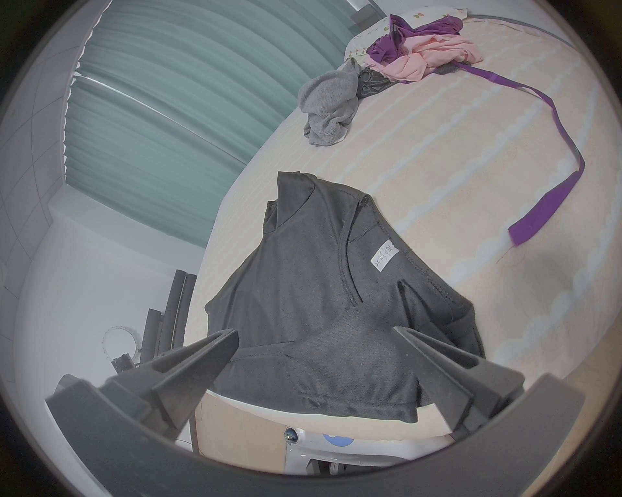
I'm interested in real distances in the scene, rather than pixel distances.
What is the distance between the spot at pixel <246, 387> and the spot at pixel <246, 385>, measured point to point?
around 3 millimeters
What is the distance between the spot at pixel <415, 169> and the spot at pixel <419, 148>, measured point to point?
around 38 millimeters
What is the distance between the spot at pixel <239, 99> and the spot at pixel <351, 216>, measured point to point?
around 1574 millimeters
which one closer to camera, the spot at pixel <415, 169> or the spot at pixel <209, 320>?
the spot at pixel <415, 169>
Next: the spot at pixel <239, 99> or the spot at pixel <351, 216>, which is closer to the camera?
the spot at pixel <351, 216>
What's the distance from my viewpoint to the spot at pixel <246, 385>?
around 246 millimeters
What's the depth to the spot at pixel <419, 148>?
around 182 millimeters
